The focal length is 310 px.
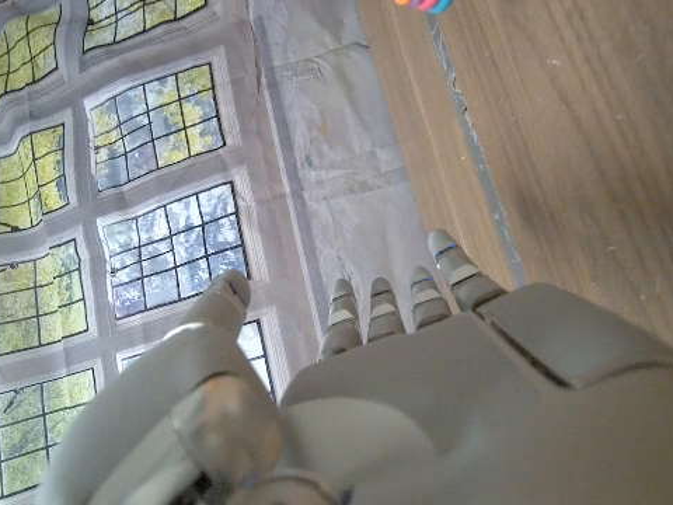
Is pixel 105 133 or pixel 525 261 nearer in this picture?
pixel 525 261

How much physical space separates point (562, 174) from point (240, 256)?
463 mm

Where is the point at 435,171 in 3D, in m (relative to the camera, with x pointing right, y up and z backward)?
(0.117, 0.087, -0.373)

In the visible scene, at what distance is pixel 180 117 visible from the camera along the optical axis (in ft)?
1.92

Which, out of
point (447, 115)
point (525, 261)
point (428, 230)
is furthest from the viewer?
point (428, 230)

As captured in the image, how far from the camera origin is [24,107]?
66.6 centimetres

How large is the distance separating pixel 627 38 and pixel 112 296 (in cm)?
69.3

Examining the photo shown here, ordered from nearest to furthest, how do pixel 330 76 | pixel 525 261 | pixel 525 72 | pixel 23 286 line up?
pixel 525 72
pixel 525 261
pixel 330 76
pixel 23 286

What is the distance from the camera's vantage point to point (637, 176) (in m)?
0.12

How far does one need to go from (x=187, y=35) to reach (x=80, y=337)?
564mm

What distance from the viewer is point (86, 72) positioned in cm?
64.2

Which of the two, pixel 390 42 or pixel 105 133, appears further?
pixel 105 133

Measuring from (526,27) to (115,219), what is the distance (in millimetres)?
660

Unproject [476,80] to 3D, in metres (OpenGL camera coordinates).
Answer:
(0.099, 0.112, -0.224)

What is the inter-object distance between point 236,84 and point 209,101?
57 mm

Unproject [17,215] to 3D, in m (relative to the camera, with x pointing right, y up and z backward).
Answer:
(-0.670, 0.071, -0.657)

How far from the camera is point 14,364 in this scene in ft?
1.92

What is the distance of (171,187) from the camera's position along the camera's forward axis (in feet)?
1.86

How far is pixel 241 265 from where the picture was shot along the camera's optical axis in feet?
1.72

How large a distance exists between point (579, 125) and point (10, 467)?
0.90 metres

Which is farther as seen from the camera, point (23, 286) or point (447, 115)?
point (23, 286)

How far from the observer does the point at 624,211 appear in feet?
0.43

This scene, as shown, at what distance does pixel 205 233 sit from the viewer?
1.786 ft
